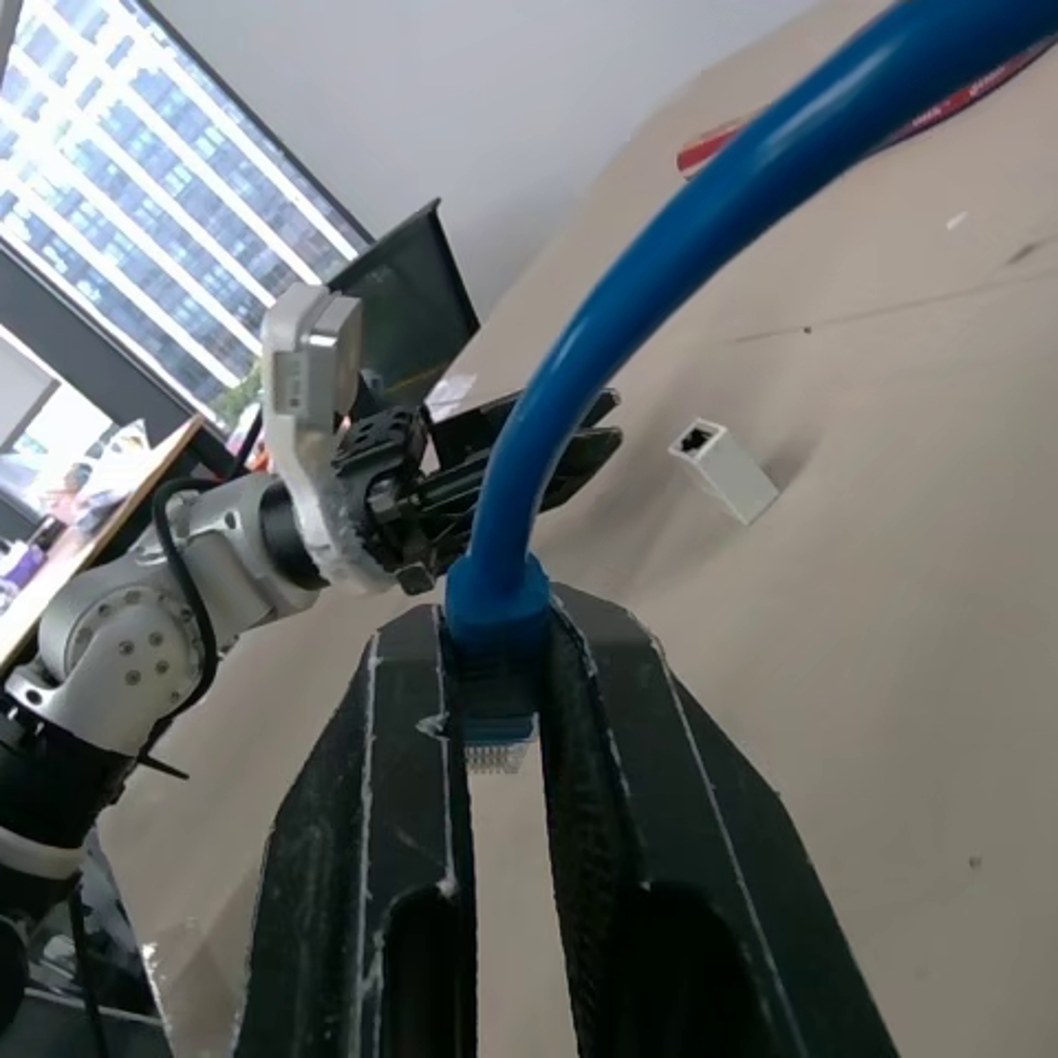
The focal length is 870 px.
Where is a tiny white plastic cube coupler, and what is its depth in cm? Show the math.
Position in the image: (730, 474)
Edge pixels: (687, 427), (761, 512)
Size in pixels = sqrt((761 - 687)**2 + (512 - 427)**2) = 113 px
Real size ~ 3.9 cm
Depth = focal length * real size / size in pixels = 870 * 3.9 / 113 = 30.0 cm
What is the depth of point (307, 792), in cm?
6.7
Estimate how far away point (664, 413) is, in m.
0.393
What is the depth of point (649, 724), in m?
0.069
